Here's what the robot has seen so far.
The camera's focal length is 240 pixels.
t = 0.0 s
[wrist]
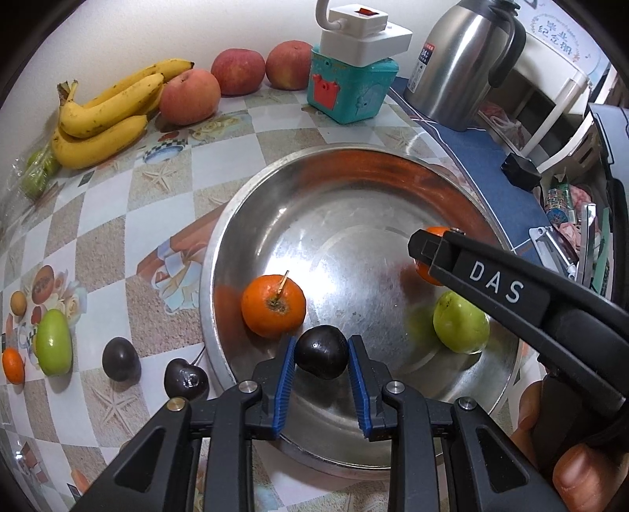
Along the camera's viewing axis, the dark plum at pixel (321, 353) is 10.9 cm out.
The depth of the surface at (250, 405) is 7.1 cm.
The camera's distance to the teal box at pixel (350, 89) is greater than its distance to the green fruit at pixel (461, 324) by 5.7 cm.
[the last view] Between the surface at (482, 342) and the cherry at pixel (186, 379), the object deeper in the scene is the surface at (482, 342).
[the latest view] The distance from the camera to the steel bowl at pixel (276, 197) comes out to 15.9 cm.
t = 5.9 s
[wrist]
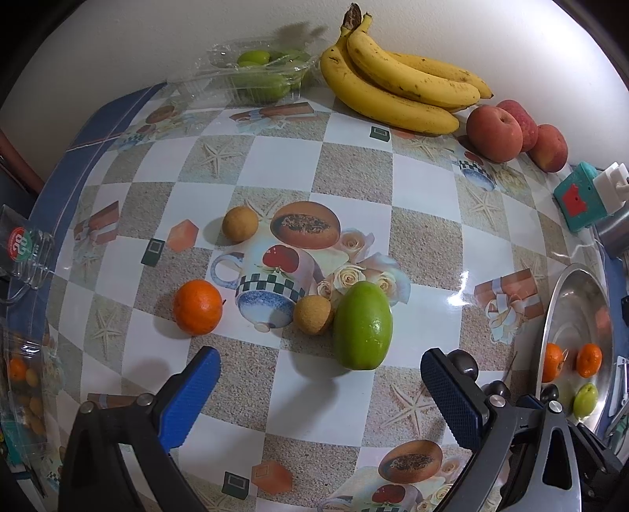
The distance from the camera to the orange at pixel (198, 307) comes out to 13.3 cm.
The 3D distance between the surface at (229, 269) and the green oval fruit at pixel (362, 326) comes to 10.5 cm.
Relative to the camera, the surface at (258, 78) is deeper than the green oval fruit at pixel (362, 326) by 5.9 cm.
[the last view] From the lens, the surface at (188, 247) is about 17.5 cm away.
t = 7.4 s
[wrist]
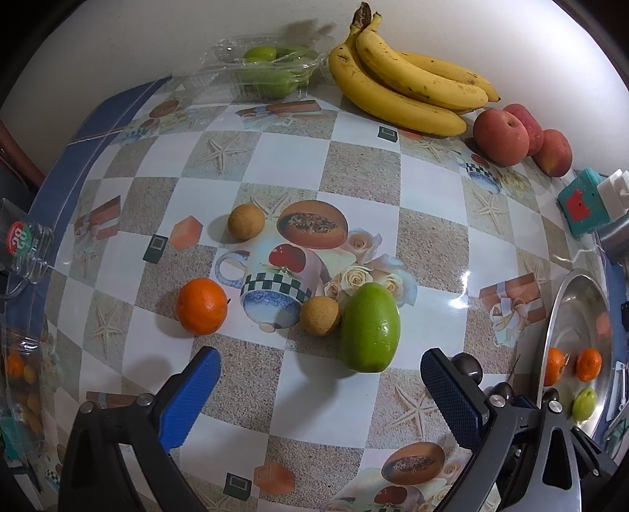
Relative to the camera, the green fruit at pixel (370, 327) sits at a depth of 12.8 cm.
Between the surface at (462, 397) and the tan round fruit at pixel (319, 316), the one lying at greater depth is the tan round fruit at pixel (319, 316).
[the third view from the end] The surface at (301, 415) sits 12.0 cm from the camera.
